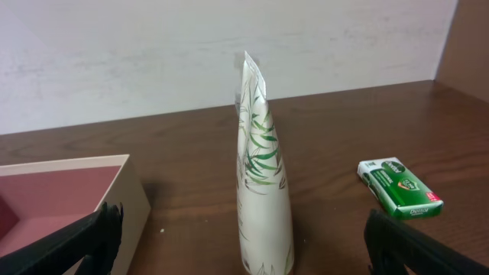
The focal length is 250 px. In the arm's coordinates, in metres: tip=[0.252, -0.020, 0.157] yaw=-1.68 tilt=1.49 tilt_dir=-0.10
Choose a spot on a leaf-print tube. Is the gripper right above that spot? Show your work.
Leaf-print tube: pixel (263, 202)
Where the gripper would land: below the picture
Offset right in the picture: about 0.007 m
Offset up in the picture: about 0.065 m
Picture right, in the arm's axes = (cos(yaw), sin(yaw)) = (cos(-1.68), sin(-1.68)) = (-0.109, -0.994)
Picture up, in the arm's axes = (-sin(yaw), cos(yaw)) = (0.994, -0.109)
Move = offset right * picture right + offset up * picture up = 0.007 * (-0.109, -0.994) + 0.065 * (0.994, -0.109) = (0.064, -0.014) m
New position = tip + move = (0.252, -0.020) + (0.064, -0.014) = (0.316, -0.034) m
Distance to move = sqrt(0.064^2 + (-0.014)^2) = 0.066 m
Lined up (within 0.02 m)? 0.066 >= 0.02, so no
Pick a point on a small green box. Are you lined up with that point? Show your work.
Small green box: pixel (408, 199)
Where the gripper would land: below the picture
Offset right in the picture: about 0.165 m
Offset up in the picture: about 0.140 m
Picture right, in the arm's axes = (cos(yaw), sin(yaw)) = (cos(-1.68), sin(-1.68)) = (-0.109, -0.994)
Picture up, in the arm's axes = (-sin(yaw), cos(yaw)) = (0.994, -0.109)
Move = offset right * picture right + offset up * picture up = 0.165 * (-0.109, -0.994) + 0.140 * (0.994, -0.109) = (0.121, -0.179) m
New position = tip + move = (0.252, -0.020) + (0.121, -0.179) = (0.373, -0.199) m
Distance to move = sqrt(0.121^2 + (-0.179)^2) = 0.216 m
Lined up (within 0.02 m)? 0.216 >= 0.02, so no
